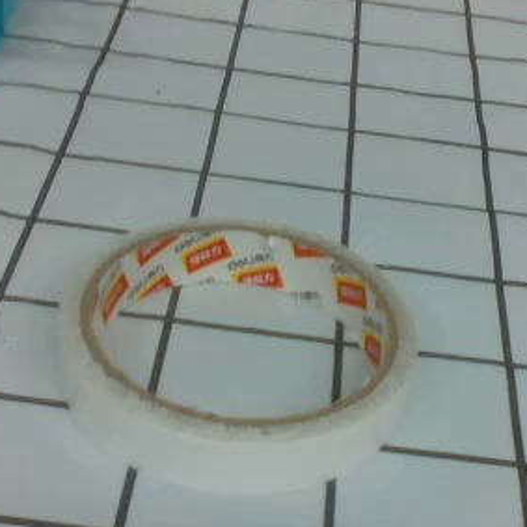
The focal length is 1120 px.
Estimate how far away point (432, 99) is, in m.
0.459
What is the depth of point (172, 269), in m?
0.348
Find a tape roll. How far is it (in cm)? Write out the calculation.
Location: (203, 449)
Edge pixels: (62, 357), (414, 357)
Apparent span = 414 - 62 = 352 px
Real span ≈ 9.6 cm
Distance = focal length × real span / apparent span = 1120 × 9.6 / 352 = 30.5 cm
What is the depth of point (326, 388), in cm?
32.5
